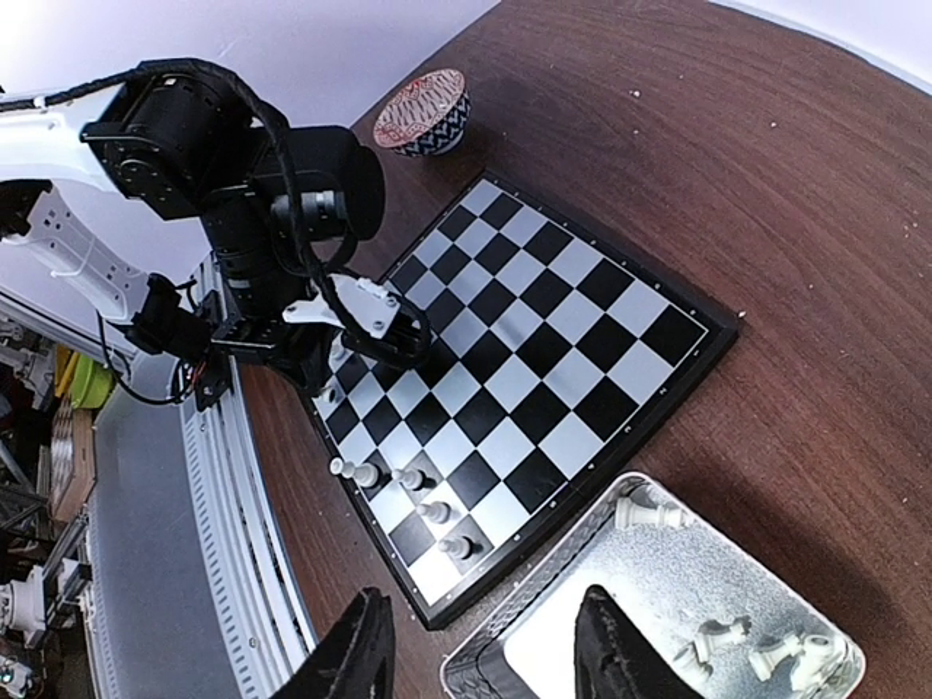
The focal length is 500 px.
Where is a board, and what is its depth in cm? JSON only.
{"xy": [571, 342], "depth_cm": 32.9}
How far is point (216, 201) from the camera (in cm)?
25.2
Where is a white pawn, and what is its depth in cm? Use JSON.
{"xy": [765, 658], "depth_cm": 19.2}
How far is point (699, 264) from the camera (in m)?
0.319
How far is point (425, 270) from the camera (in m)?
0.428
